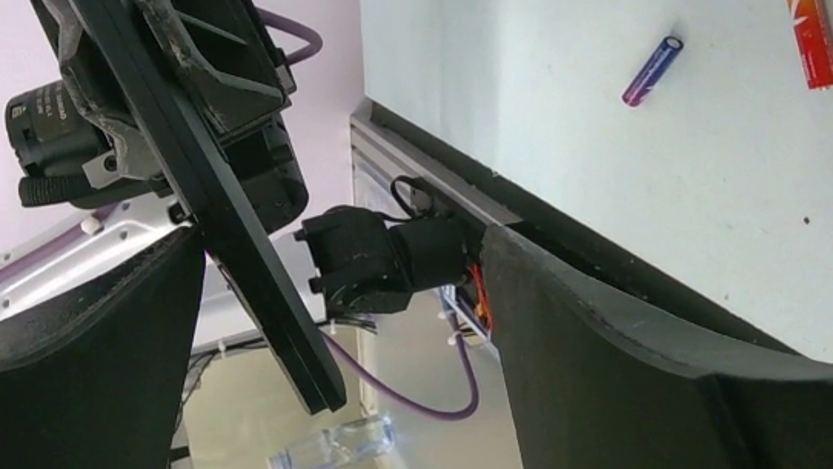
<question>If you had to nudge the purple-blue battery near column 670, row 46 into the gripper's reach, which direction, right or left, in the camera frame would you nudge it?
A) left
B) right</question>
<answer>A</answer>
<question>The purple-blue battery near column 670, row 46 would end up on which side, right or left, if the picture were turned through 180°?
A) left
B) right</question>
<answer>A</answer>
